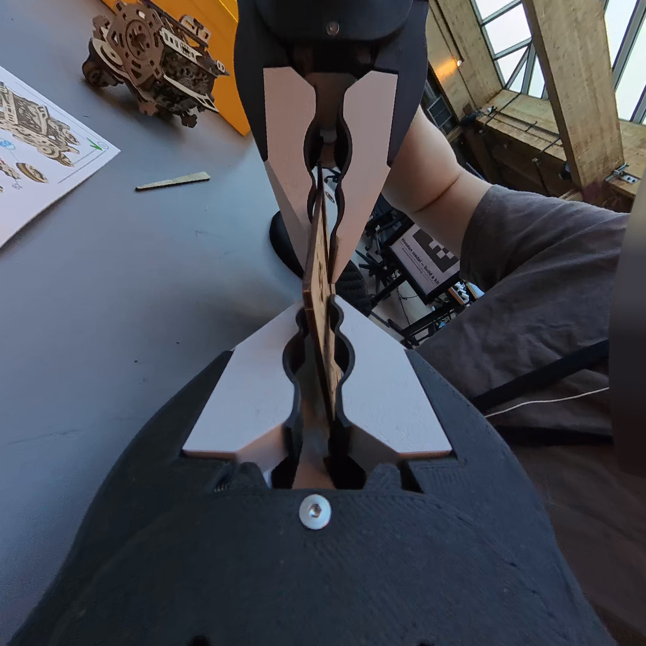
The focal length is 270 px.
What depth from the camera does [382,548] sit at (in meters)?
0.04

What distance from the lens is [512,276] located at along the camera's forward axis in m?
0.33

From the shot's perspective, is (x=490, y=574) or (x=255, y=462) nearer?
(x=490, y=574)

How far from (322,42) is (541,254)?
12.68 inches

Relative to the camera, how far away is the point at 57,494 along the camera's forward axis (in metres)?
0.10

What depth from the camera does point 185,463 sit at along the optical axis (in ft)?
0.20

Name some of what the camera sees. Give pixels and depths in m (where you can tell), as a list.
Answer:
- yellow box [227,52]
- thin wooden panel [319,276]
- assembled wooden model [150,66]: 0.229 m
- instruction sheet [42,150]: 0.165 m

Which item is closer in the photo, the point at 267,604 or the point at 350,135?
the point at 267,604

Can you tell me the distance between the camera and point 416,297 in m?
3.70

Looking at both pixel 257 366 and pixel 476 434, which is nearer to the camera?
pixel 476 434

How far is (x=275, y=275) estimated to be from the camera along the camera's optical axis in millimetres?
289

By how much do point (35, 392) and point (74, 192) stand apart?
5.10 inches

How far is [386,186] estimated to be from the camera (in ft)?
1.17

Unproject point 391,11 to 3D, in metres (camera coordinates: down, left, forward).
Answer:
(-0.139, -0.030, 0.121)

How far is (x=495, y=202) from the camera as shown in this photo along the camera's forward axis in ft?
1.12

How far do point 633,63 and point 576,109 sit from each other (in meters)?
1.57

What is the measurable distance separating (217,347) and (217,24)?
16.59 inches

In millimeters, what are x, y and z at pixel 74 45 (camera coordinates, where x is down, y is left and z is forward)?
(-249, 223, 244)
